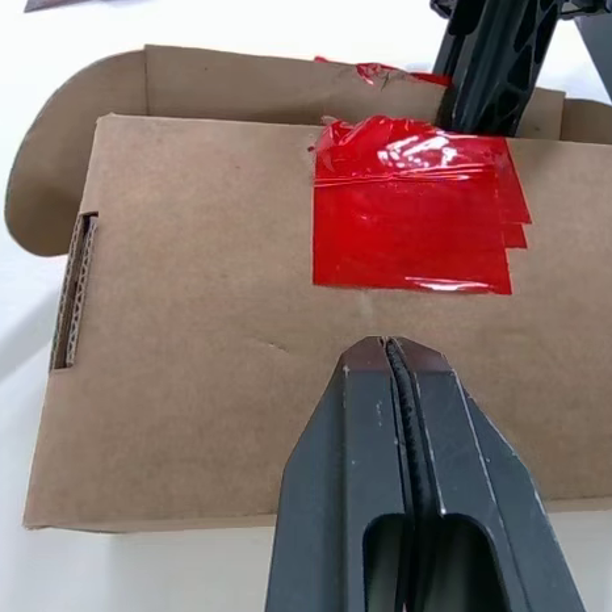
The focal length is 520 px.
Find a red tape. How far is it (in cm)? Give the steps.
Pixel: (420, 206)
Edge pixels: (314, 198), (527, 209)
Size in the image = sqrt((527 - 314)**2 + (209 - 198)**2) = 213 px
True size ~ 5.3 cm
Depth = focal length * true size / size in the image = 520 * 5.3 / 213 = 12.9 cm
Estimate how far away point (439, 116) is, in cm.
13.3
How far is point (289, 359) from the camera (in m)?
0.105
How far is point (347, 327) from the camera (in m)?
0.109
